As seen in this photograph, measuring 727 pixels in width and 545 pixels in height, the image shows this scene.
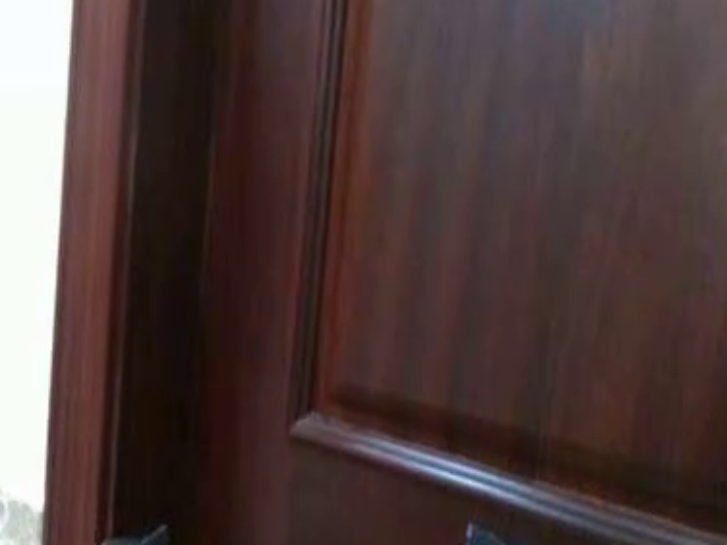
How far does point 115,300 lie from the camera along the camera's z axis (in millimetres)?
527

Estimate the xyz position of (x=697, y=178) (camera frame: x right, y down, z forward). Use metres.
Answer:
(0.207, -0.043, 0.427)

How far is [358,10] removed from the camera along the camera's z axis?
54.2 cm

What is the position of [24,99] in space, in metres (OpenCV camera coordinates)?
(-0.346, -0.133, 0.615)

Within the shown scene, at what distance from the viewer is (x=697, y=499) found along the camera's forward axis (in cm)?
41.5

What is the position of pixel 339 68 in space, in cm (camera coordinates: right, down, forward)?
(-2.2, -13.0, 54.7)

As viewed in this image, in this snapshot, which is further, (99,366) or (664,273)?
(99,366)

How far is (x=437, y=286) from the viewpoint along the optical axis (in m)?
0.499

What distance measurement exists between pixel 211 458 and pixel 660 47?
43.7 centimetres

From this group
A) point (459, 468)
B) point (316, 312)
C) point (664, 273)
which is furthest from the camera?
point (316, 312)

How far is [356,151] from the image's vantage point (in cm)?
53.6

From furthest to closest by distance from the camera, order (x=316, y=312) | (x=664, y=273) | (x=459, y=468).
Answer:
1. (x=316, y=312)
2. (x=459, y=468)
3. (x=664, y=273)

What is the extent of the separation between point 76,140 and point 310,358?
252 mm

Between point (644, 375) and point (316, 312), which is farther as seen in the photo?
point (316, 312)

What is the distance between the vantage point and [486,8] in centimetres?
49.4

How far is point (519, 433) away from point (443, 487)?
6.5 cm

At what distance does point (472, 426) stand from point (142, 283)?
299 millimetres

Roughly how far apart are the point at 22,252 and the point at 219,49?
0.816 feet

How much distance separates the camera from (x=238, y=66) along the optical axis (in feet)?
1.957

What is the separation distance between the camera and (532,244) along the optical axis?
470 mm

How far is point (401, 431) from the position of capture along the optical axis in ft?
1.658

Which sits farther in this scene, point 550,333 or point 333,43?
point 333,43

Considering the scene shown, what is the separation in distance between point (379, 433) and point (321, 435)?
0.173 feet
